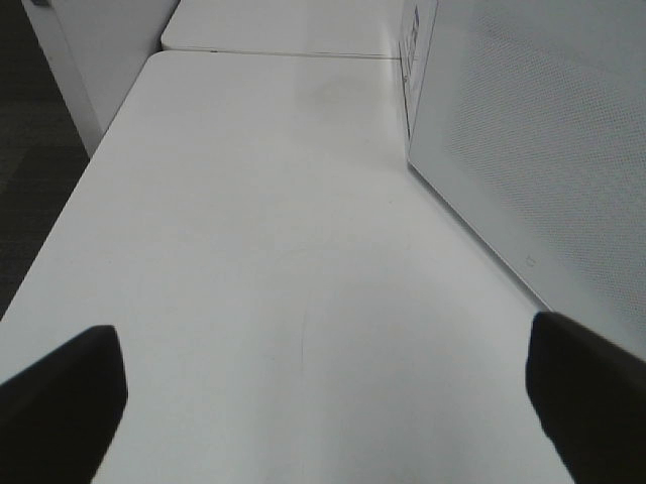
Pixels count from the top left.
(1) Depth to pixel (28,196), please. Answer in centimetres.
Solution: about 152.3cm
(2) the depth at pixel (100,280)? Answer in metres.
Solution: about 0.447m
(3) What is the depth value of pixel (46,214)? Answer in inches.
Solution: about 57.9in
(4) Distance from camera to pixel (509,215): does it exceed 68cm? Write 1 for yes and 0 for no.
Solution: 0
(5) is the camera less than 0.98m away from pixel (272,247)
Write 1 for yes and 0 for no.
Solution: 1
